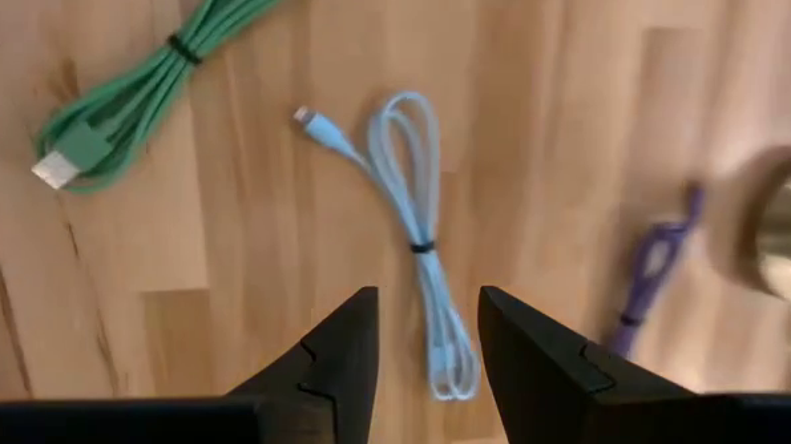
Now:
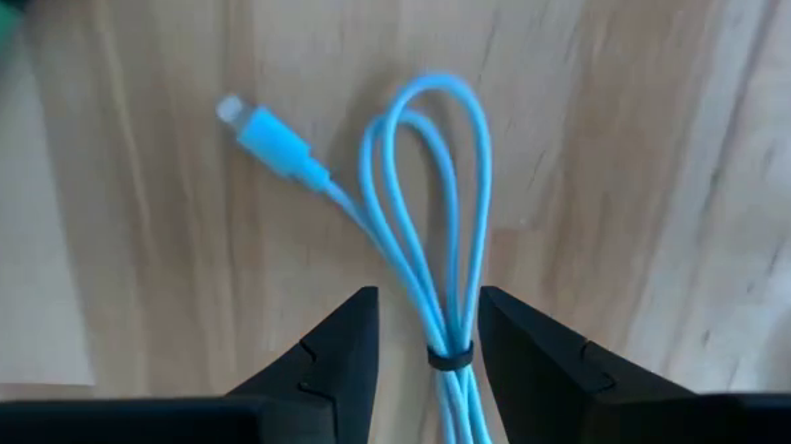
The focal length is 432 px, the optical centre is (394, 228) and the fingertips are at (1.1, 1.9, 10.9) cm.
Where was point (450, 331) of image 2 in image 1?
[421, 230]
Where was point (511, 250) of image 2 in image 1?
[452, 187]
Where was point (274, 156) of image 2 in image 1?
[323, 138]
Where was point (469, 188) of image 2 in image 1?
[426, 152]
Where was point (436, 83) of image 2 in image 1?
[407, 96]
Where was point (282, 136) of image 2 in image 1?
[328, 127]
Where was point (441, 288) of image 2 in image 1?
[415, 212]
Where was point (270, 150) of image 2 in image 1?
[321, 135]
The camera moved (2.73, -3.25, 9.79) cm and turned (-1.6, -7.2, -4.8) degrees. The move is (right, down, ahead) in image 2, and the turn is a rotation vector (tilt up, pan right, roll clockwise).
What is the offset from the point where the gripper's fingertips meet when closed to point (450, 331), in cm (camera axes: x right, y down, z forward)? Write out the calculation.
Match in image 1: (421, 230)
Lens distortion: small
Without the rotation = (421, 230) rotated by (1.6, 7.2, 4.8) degrees = (476, 222)
Disparity in y = 222 - 331 = -109 px
Pixels from centre = 222 - 228 = -6 px
Depth = (focal length * move down - pixels from centre * move ahead) / disparity = (432 * (-3.25) - (-6) * 9.79) / (-109) = (-1404 - (-58.74)) / (-109) = -1345.26 / (-109) = 12.3 cm
Right of the camera = (x - centre x) * depth / focal length = (450 - 394) * 12.3 / 432 = 1.6 cm
Down from the camera = (y - centre y) * depth / focal length = (331 - 228) * 12.3 / 432 = 2.9 cm
From the fingertips = (right, down, depth) - fingertips = (1.6, 2.9, 12.3) - (1.1, 1.9, 10.9) = (0.5, 1.0, 1.4) cm
Between the fingers? maybe
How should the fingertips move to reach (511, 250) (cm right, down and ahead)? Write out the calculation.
Match in image 1: (452, 187)
Lens distortion: small
Without the rotation = (452, 187) rotated by (1.6, 7.2, 4.8) degrees = (513, 181)
Disparity in y = 181 - 250 = -69 px
Pixels from centre = 181 - 228 = -47 px
Depth = (focal length * move down - pixels from centre * move ahead) / disparity = (432 * (-3.25) - (-47) * 9.79) / (-69) = (-1404 - (-460.13)) / (-69) = -943.87 / (-69) = 13.7 cm
Right of the camera = (x - centre x) * depth / focal length = (511 - 394) * 13.7 / 432 = 3.7 cm
Down from the camera = (y - centre y) * depth / focal length = (250 - 228) * 13.7 / 432 = 0.7 cm
From the fingertips = (right, down, depth) - fingertips = (3.7, 0.7, 13.7) - (1.1, 1.9, 10.9) = (2.6, -1.2, 2.8) cm
Between the fingers? no
